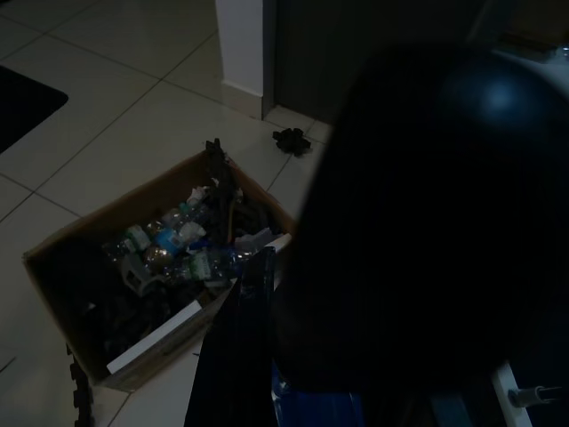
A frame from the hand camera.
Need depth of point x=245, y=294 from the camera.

79 mm

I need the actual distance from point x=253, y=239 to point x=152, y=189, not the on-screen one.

225 mm

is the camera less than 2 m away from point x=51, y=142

yes

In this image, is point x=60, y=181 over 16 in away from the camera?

yes

